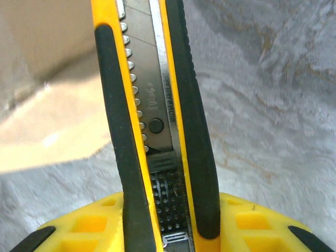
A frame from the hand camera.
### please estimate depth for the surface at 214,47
25.8 centimetres

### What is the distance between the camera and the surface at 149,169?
7.6 centimetres

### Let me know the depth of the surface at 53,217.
26.7 centimetres

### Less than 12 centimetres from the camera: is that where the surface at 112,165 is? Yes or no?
No

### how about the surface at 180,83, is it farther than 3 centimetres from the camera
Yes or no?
Yes

